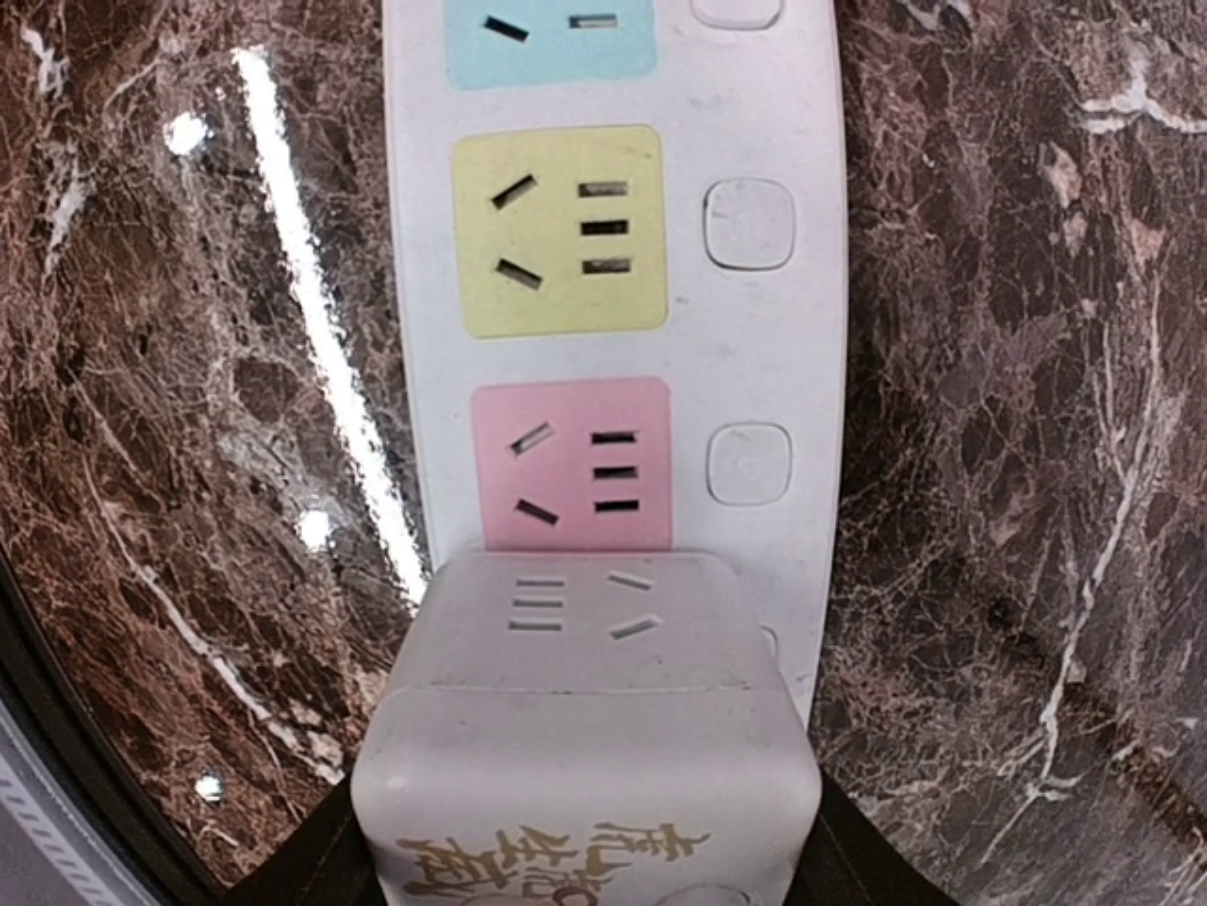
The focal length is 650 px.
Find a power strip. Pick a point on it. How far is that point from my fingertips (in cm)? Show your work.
Where the fingertips would meet: at (588, 782), depth ≈ 9.4 cm
Power strip: at (617, 193), depth ≈ 9.8 cm
Forward = object depth − fingertip depth = 9.8 − 9.4 = 0.4 cm
Right of the fingertips ≈ 0.5 cm
Down from the fingertips ≈ -9.3 cm
Distance = √(forward² + right² + down²) = √(0.4² + 0.5² + (-9.3)²) = 9.3 cm
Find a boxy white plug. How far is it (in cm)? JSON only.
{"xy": [585, 740], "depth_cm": 6.7}
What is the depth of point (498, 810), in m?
0.06
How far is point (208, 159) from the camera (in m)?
0.12
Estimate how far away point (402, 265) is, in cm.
10.1
